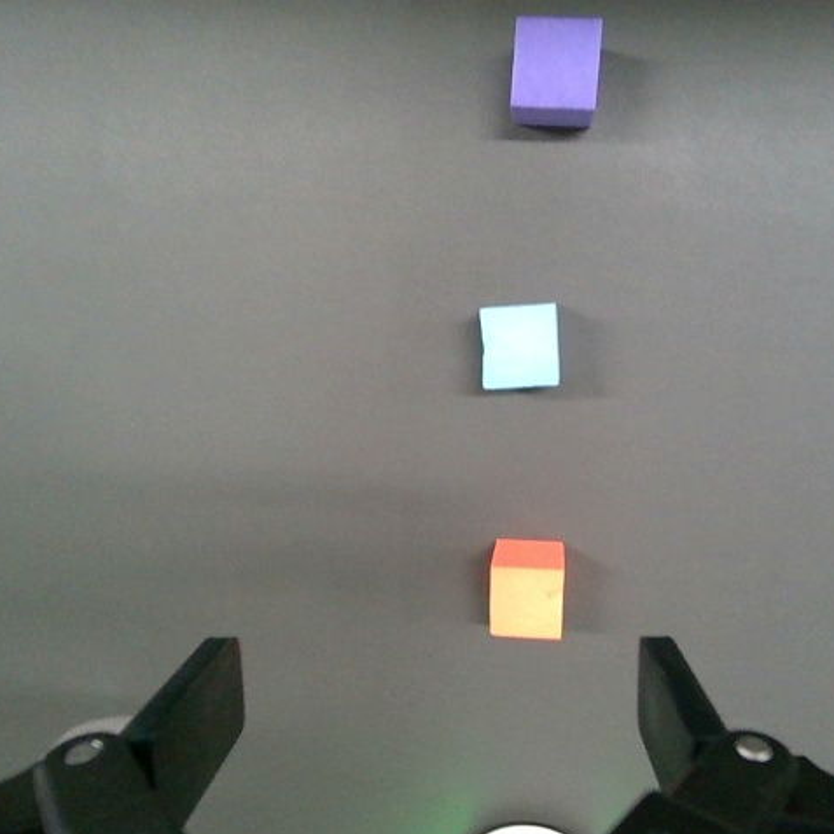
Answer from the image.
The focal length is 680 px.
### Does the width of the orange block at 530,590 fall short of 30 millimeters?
no

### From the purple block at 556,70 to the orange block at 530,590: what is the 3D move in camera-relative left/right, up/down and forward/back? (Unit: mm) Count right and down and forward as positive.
(-12, 389, 78)

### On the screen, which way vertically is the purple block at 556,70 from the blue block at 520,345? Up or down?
up

